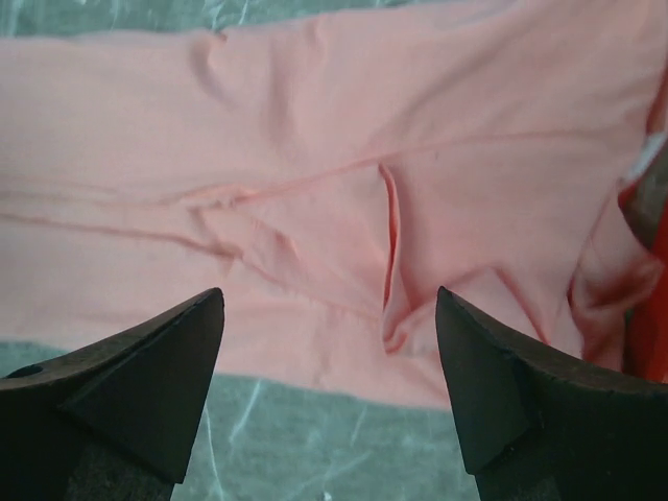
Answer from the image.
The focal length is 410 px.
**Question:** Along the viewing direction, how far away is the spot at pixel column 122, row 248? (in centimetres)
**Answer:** ~29.4 centimetres.

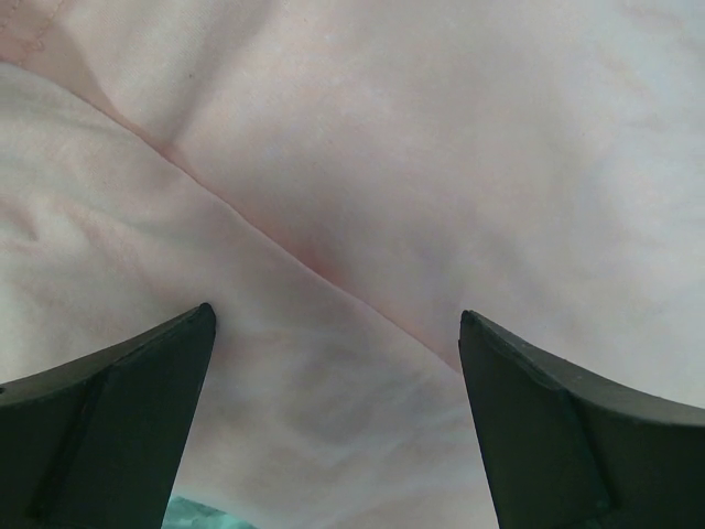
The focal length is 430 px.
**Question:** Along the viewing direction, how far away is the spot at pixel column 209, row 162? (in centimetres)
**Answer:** ~13.8 centimetres.

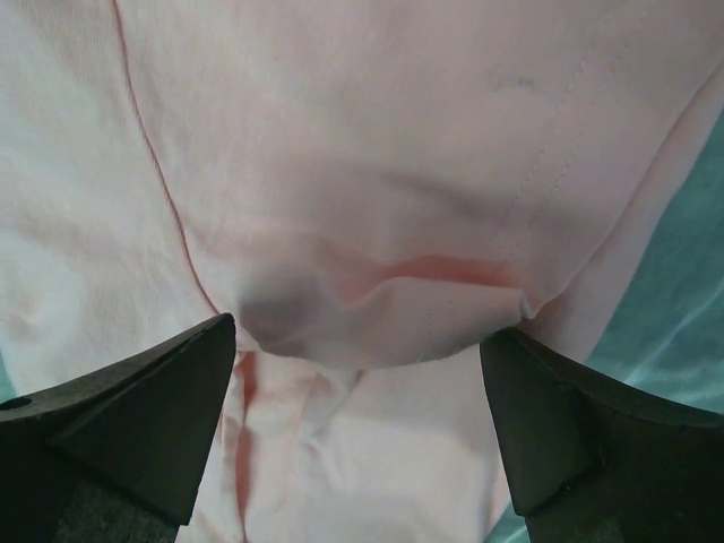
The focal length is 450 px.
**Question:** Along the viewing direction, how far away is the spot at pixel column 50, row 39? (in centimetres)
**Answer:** ~13.5 centimetres.

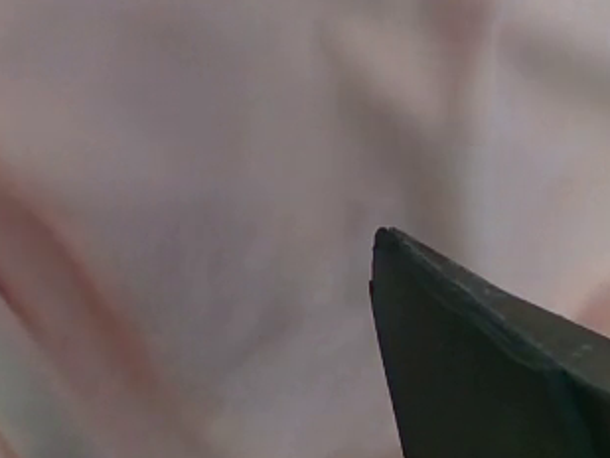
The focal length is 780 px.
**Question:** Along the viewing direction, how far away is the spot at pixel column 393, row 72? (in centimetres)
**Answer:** ~16.4 centimetres.

